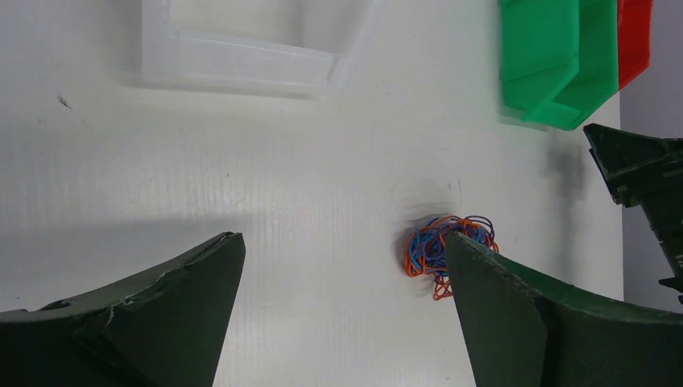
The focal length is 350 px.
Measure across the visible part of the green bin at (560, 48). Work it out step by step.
True size ≈ 13.9 cm
Edge pixels: (501, 64), (618, 64)
Apparent size = 618 - 501 = 117 px
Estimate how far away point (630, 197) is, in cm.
41.8
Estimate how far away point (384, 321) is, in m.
0.295
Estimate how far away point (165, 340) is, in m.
0.088
